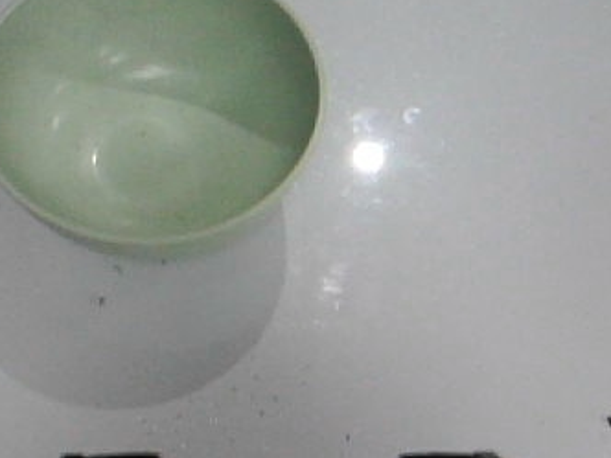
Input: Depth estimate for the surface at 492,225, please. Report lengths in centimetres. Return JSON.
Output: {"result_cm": 39.9}
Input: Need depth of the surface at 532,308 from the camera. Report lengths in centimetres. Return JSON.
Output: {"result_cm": 38.3}
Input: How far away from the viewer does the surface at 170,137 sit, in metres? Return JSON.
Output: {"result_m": 0.395}
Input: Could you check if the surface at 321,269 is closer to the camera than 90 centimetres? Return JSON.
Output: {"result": true}
